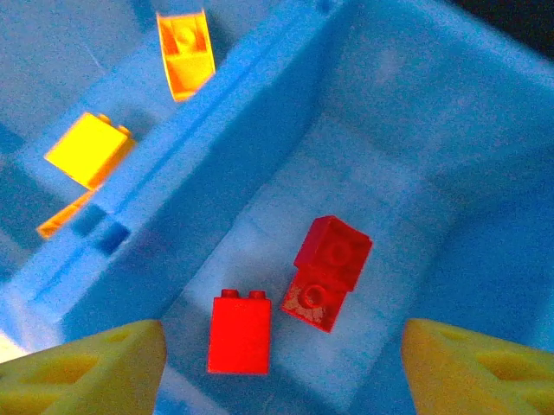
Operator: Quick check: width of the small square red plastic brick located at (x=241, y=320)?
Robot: 3.2 cm
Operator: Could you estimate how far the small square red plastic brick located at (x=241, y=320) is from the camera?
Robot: 18.3 cm
